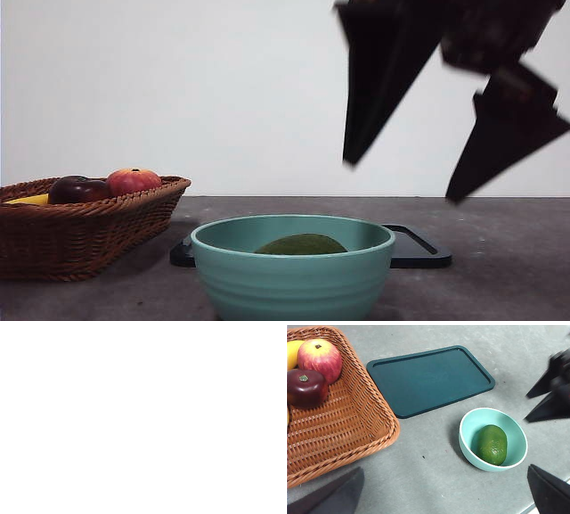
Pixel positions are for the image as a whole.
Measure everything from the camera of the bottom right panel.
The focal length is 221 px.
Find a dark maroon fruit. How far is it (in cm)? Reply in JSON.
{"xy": [306, 386], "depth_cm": 32.9}
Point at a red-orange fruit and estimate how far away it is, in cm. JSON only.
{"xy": [319, 359], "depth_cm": 36.0}
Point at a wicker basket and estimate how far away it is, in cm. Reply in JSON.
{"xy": [346, 428], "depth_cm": 36.6}
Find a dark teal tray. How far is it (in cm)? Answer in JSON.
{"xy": [429, 380], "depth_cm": 49.2}
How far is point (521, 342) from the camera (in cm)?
68.9
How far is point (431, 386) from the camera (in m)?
0.481
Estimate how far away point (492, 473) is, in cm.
39.1
